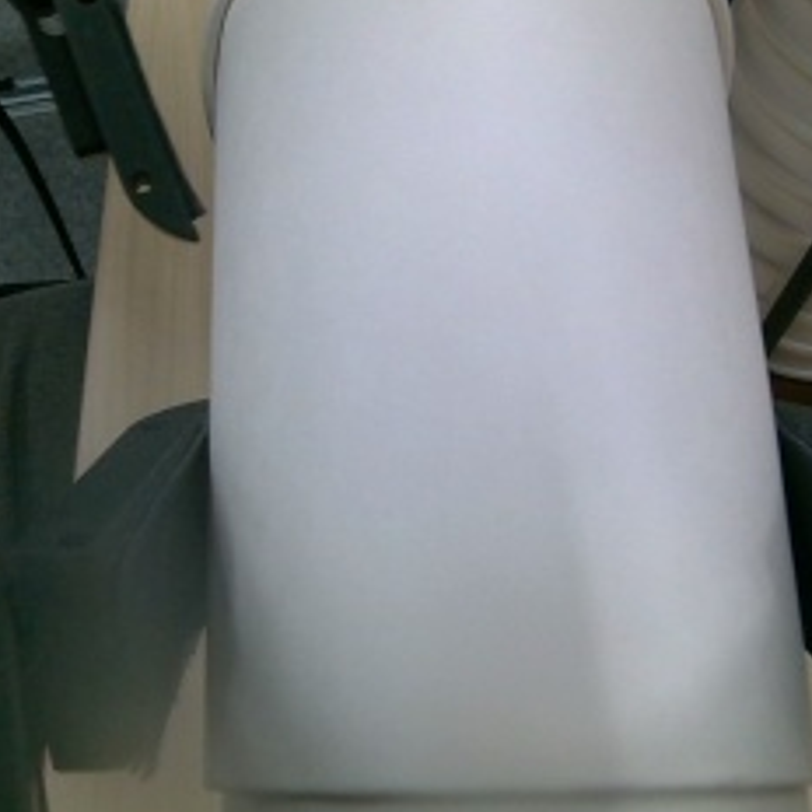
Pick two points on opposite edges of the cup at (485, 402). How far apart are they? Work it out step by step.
Physical size ≈ 6.1 cm
Edge pixels: (211, 402), (771, 402)
Size in pixels = 771 - 211 = 560 px
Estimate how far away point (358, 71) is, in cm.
8.0
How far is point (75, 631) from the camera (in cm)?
6.4
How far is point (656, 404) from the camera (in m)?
0.073
